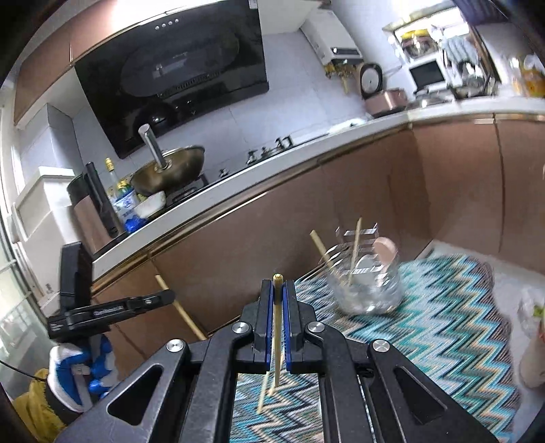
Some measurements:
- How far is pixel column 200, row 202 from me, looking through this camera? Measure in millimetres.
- 509 mm
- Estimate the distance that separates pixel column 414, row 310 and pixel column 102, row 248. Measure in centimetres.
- 79.8 cm
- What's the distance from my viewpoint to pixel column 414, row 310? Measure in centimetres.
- 32.5 cm
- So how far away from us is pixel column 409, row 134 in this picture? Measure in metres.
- 0.764 m
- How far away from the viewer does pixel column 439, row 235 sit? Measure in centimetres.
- 91.8 cm
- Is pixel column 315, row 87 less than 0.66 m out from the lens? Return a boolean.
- false
